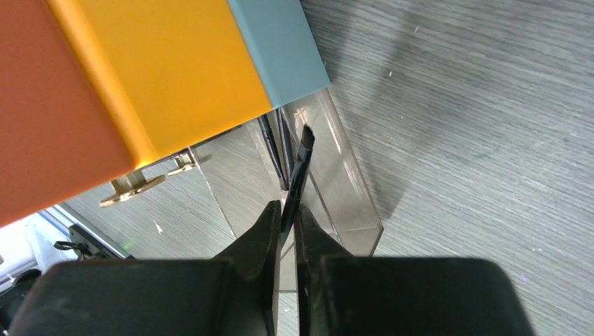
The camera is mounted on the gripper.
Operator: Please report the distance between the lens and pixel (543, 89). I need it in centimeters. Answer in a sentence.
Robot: The depth of pixel (543, 89) is 15.1 centimetres.
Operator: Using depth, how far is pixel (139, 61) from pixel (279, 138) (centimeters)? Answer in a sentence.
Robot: The distance from pixel (139, 61) to pixel (279, 138) is 14.4 centimetres.
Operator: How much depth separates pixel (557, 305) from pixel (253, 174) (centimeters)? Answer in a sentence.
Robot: The front-to-back separation from pixel (557, 305) back to pixel (253, 174) is 8.1 centimetres.
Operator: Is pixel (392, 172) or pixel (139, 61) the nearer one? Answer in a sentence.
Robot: When pixel (392, 172) and pixel (139, 61) are compared by distance to the camera, the closer is pixel (139, 61).
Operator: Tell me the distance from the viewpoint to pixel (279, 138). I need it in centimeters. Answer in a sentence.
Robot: The distance between the lens and pixel (279, 138) is 22.9 centimetres.
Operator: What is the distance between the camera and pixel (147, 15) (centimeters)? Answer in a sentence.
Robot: The distance between the lens and pixel (147, 15) is 9.4 centimetres.
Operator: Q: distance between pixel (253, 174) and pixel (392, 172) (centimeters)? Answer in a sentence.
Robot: Taking depth into account, pixel (253, 174) and pixel (392, 172) are 12.1 centimetres apart.
